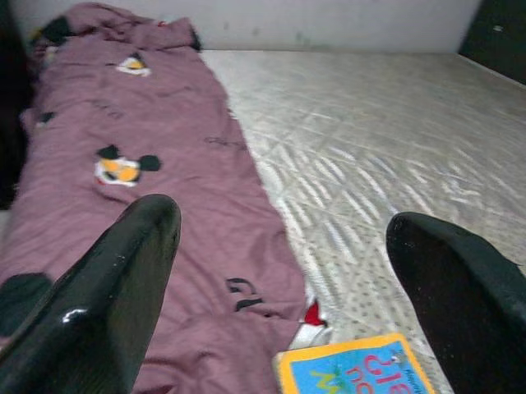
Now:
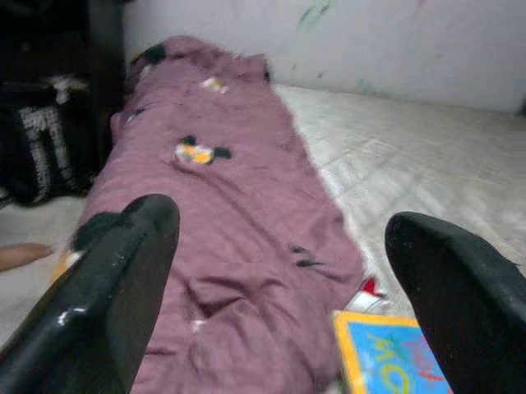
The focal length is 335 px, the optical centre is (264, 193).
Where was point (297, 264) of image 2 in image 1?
[236, 308]
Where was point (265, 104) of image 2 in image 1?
[194, 85]
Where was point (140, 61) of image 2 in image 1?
[40, 40]
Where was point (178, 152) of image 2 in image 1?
[99, 171]
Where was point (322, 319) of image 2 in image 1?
[263, 375]
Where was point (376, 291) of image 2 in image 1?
[319, 318]
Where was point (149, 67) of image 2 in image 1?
[53, 49]
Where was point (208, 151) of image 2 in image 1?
[133, 164]
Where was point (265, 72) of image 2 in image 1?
[193, 39]
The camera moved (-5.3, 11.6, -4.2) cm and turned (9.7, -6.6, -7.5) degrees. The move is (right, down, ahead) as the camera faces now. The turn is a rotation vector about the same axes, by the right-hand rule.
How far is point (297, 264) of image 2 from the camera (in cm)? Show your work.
Same point in image 1: (236, 308)
Lens distortion: small
Corrected for the turn = (236, 308) rotated by (-9.7, 6.6, 7.5) degrees = (254, 372)
Disparity in y = 372 - 264 = 108 px
Pixels from centre = 372 - 193 = 179 px
Depth = (focal length * move down - pixels from centre * move ahead) / disparity = (335 * 11.6 - 179 * (-4.2)) / 108 = (3886 - (-751.8)) / 108 = 4637.8 / 108 = 42.9 cm
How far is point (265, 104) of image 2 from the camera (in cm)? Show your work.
Same point in image 1: (194, 85)
Lens distortion: small
Corrected for the turn = (194, 85) rotated by (-9.7, 6.6, 7.5) degrees = (246, 141)
Disparity in y = 141 - 104 = 37 px
Pixels from centre = 141 - 193 = -52 px
Depth = (focal length * move down - pixels from centre * move ahead) / disparity = (335 * 11.6 - (-52) * (-4.2)) / 37 = (3886 - 218.4) / 37 = 3667.6 / 37 = 99.1 cm
